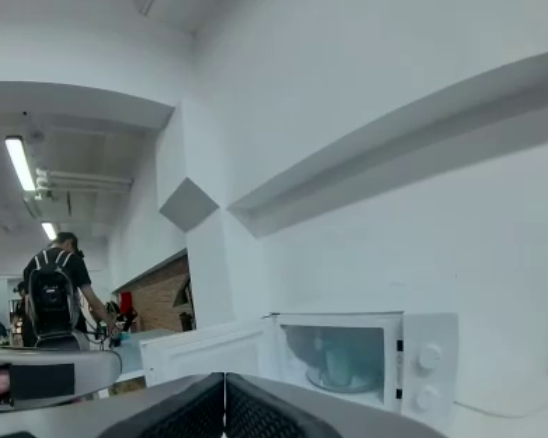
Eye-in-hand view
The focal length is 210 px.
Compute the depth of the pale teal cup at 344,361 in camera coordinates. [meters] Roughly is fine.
I'd estimate 0.45 m.
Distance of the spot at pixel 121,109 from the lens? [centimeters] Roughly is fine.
Roughly 96 cm.
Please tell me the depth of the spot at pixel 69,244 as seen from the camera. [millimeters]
The spot at pixel 69,244 sits about 1041 mm away.
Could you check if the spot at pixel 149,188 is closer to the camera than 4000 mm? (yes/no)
yes
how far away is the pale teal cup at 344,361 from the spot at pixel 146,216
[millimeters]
Approximately 2137 mm.
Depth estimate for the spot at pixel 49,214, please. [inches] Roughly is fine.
106 in, roughly.
